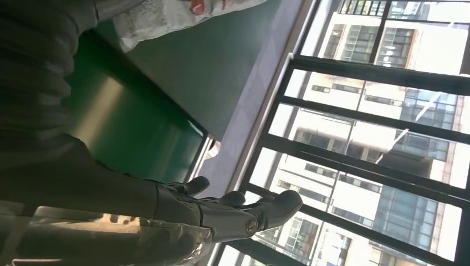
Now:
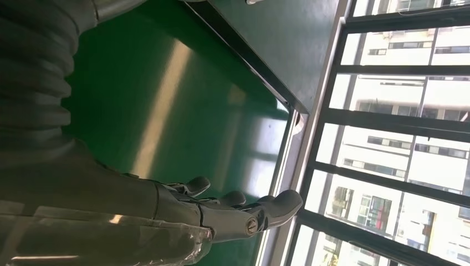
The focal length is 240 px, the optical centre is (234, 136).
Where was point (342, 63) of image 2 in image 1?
[286, 94]
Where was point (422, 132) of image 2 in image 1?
[342, 167]
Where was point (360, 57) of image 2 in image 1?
[303, 92]
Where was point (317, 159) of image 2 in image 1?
[251, 181]
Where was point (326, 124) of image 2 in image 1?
[263, 148]
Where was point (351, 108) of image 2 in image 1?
[290, 137]
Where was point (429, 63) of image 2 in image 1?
[357, 109]
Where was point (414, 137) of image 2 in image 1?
[337, 171]
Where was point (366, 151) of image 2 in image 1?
[297, 178]
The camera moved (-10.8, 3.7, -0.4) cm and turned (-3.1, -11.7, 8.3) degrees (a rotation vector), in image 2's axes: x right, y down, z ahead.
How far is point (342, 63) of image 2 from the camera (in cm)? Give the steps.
Match in image 1: (286, 94)
Lens distortion: small
Corrected for the turn = (286, 94) rotated by (3.1, 11.7, -8.3) degrees = (333, 66)
Disparity in x = 333 - 342 = -9 px, too small to triangulate
Estimated depth ≈ 266.0 cm
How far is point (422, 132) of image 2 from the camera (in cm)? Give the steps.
Match in image 1: (342, 167)
Lens distortion: small
Corrected for the turn = (342, 167) rotated by (3.1, 11.7, -8.3) degrees = (410, 135)
Disparity in x = 410 - 422 = -12 px
Pixels from centre = 410 - 234 = 176 px
Depth = (focal length * move right - pixels from centre * move ahead) / disparity = (240 * (-10.8) - 176 * (-0.4)) / (-12) = (-2592 - (-70.4)) / (-12) = -2521.6 / (-12) = 210.1 cm
